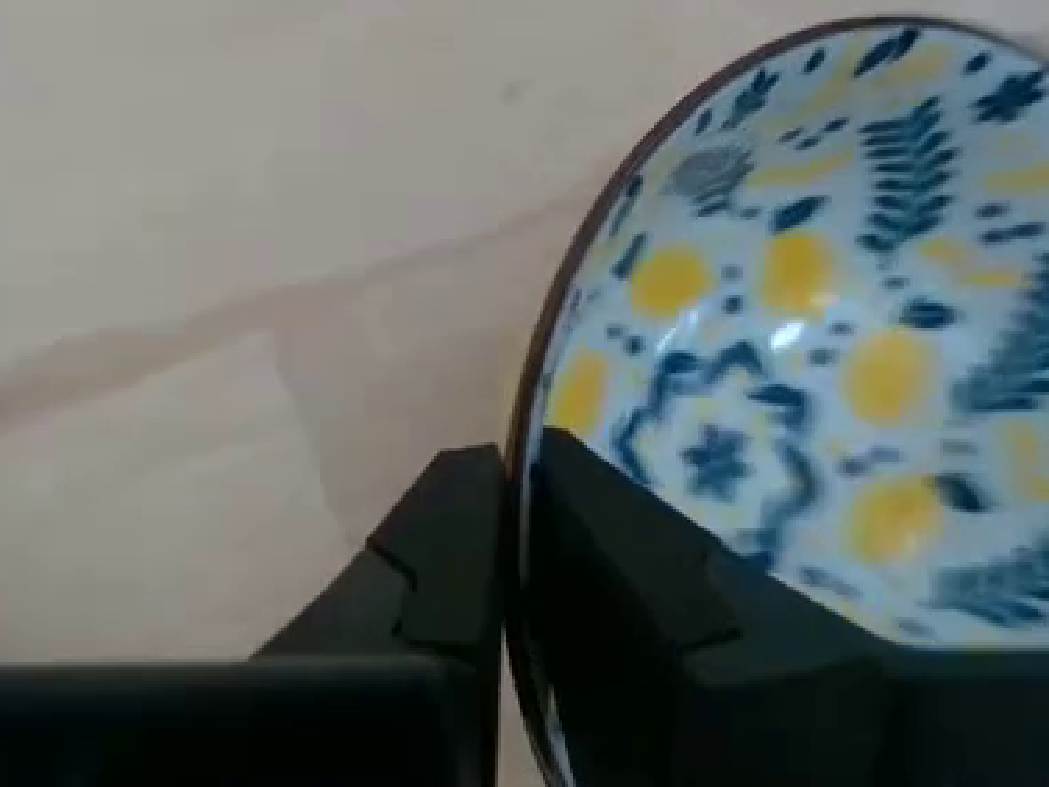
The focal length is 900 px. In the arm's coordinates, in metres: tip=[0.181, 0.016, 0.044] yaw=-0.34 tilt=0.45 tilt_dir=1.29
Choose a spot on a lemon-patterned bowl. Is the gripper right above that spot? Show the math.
Lemon-patterned bowl: at (894, 346)
Going straight down, the gripper lands at: (481, 436)
Error right in the picture ≈ 0.069 m
Error up in the picture ≈ 0.016 m
Picture right, in the arm's axes = (cos(yaw), sin(yaw)) = (cos(-0.34), sin(-0.34)) = (0.943, -0.333)
Picture up, in the arm's axes = (-sin(yaw), cos(yaw)) = (0.333, 0.943)
Move = error right * picture right + error up * picture up = 0.069 * (0.943, -0.333) + 0.016 * (0.333, 0.943) = (0.070, -0.008) m
Goal = tip + move = (0.181, 0.016) + (0.070, -0.008) = (0.251, 0.008) m
Distance to move = sqrt(0.070^2 + (-0.008)^2) = 0.070 m
Lined up (within 0.02 m)? 0.070 >= 0.02, so no
